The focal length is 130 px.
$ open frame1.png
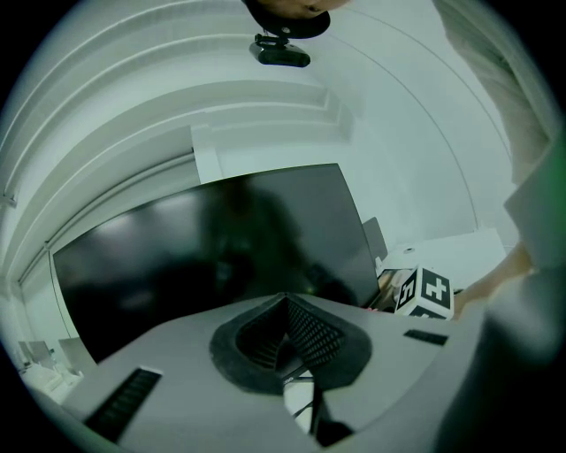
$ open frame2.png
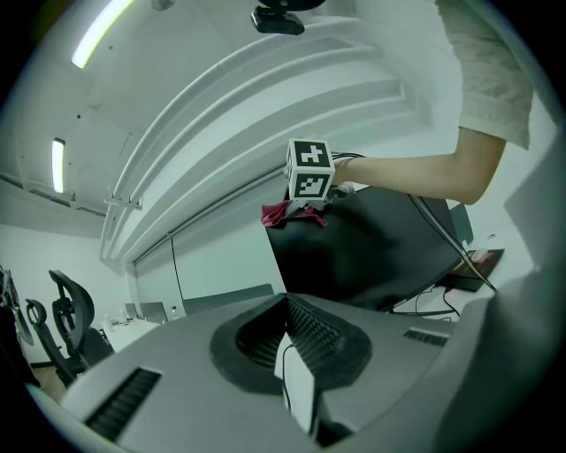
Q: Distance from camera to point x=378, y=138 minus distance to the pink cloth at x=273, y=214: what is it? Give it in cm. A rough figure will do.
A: Point x=378, y=138 is 31 cm farther back.
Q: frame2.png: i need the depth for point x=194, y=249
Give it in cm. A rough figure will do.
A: I'd estimate 119 cm.
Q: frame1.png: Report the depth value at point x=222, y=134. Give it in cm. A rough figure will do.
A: Around 54 cm.
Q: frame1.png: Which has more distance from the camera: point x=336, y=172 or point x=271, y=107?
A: Point x=271, y=107.
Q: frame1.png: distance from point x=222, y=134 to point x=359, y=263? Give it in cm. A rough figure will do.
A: Roughly 75 cm in a straight line.
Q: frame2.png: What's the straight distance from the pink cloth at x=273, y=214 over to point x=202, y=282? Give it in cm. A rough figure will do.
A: Best guess: 120 cm.
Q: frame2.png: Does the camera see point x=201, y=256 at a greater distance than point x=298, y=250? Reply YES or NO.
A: YES
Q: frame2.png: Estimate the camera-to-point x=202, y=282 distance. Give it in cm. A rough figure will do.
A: 109 cm.
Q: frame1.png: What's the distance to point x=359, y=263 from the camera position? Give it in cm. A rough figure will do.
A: 26 cm from the camera.
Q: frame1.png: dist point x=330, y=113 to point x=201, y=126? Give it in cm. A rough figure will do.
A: It's about 82 cm.
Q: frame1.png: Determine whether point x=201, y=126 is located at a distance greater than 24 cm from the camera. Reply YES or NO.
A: YES
